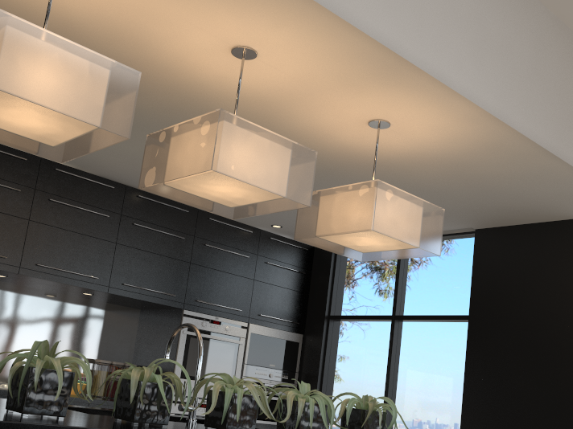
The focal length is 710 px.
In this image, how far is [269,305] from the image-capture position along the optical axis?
6556 mm

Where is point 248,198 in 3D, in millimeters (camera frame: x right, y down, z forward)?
(-171, -72, 3177)

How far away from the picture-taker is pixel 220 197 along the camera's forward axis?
3.22m

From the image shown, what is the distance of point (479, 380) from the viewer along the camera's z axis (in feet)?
17.5

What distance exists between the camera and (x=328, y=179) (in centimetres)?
494

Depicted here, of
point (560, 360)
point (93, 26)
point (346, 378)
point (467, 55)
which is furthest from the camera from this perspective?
point (346, 378)

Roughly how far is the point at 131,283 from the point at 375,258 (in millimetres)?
2374

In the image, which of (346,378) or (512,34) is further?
(346,378)

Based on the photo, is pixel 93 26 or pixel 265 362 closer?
pixel 93 26

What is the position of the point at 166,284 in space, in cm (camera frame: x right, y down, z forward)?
(-99, 58, 583)

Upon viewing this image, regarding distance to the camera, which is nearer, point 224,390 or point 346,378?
point 224,390

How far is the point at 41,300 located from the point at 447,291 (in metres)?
3.35

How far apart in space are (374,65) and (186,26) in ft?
2.80

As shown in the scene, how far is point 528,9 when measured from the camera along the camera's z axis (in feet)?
13.0

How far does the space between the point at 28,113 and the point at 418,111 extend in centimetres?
199

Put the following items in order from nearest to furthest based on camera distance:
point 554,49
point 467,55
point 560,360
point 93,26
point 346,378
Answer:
point 93,26 < point 467,55 < point 554,49 < point 560,360 < point 346,378

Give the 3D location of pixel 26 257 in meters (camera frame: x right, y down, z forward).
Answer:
(-1.87, 0.31, 5.05)

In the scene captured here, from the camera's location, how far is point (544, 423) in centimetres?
486

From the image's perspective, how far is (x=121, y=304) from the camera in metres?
6.14

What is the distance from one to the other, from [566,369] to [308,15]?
326 centimetres

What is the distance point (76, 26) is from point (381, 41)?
53.4 inches

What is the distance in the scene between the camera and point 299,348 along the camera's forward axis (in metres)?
6.76

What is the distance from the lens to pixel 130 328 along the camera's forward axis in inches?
249
